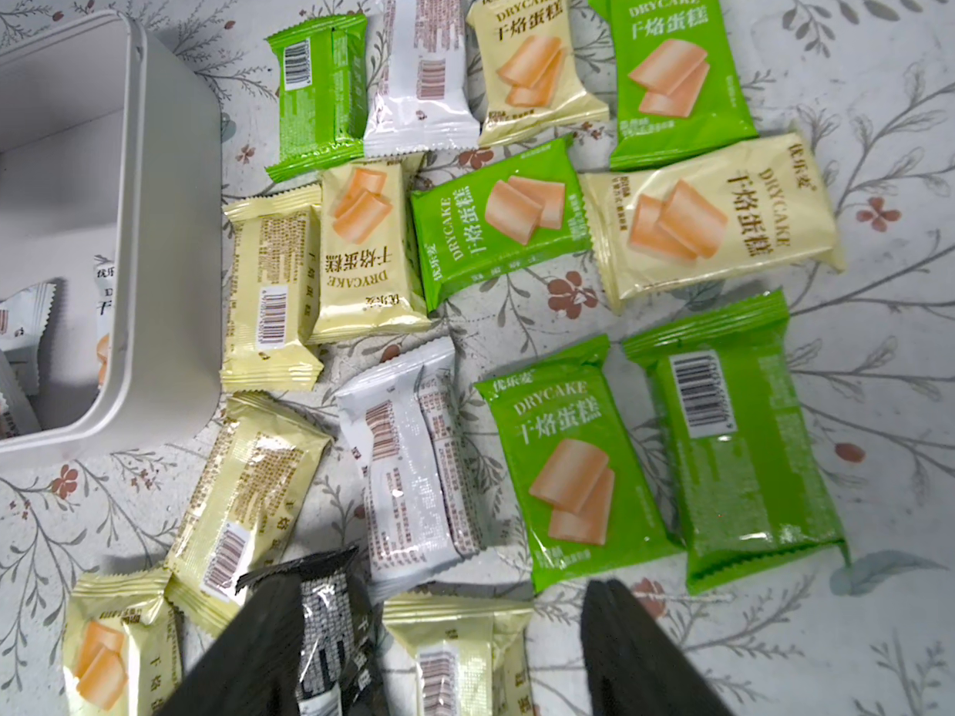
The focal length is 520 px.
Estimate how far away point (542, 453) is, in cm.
18.9
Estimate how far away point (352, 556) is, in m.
0.19
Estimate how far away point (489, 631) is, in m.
0.18
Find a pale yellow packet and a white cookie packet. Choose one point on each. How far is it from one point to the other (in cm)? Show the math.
Pale yellow packet: at (734, 212), depth ≈ 18.8 cm
White cookie packet: at (420, 115), depth ≈ 23.4 cm
Offset in the image plane ≈ 12.6 cm
Depth offset = 23.4 - 18.8 = 4.6 cm
Distance = √(offset in the image plane² + depth offset²) = √(12.6² + 4.6²) = 13.4 cm
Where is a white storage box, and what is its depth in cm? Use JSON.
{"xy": [86, 170], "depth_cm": 30.6}
